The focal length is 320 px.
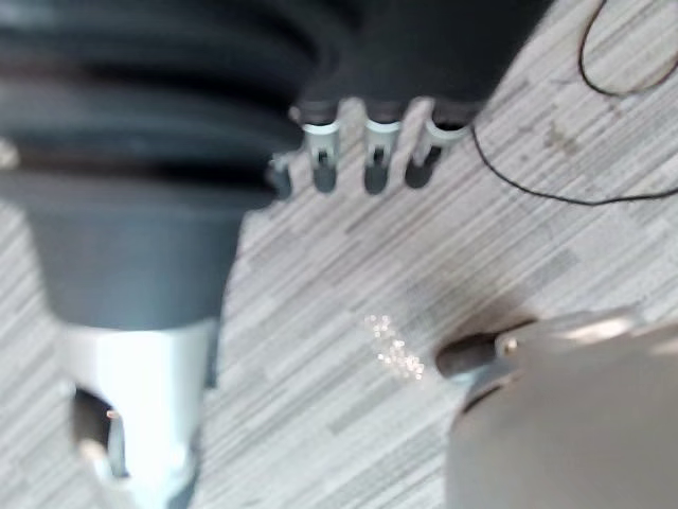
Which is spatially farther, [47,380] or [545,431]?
[47,380]

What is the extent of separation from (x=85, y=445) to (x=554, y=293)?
0.605 meters

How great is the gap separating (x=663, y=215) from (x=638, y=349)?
50.2cm

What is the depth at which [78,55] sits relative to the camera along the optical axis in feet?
0.212

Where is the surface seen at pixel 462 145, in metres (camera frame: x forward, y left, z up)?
(0.552, -0.228, 0.206)

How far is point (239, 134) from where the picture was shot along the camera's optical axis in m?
0.067

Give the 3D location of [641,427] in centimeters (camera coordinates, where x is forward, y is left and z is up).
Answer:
(10.9, -10.9, -5.7)

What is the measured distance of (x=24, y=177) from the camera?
0.241 ft

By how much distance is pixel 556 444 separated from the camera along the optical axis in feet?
0.428

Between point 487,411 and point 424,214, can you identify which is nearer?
point 487,411

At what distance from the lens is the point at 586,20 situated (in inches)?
20.46

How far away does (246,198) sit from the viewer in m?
0.075

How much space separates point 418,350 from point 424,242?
18.8 cm

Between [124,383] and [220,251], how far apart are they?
2.05 inches

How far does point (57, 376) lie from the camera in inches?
31.17

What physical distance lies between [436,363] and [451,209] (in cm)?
26.4

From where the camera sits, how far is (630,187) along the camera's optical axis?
494 millimetres

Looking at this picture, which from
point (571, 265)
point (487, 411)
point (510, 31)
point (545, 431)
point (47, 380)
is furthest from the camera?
point (47, 380)

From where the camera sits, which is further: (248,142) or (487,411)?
(487,411)

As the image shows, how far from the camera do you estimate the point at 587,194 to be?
0.507m

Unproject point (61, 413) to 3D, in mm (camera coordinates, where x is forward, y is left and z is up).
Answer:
(768, 653, -360)

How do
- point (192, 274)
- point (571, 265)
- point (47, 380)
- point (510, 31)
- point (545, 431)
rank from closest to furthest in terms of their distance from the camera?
point (510, 31) → point (192, 274) → point (545, 431) → point (571, 265) → point (47, 380)

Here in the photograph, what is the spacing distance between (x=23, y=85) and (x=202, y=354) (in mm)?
84
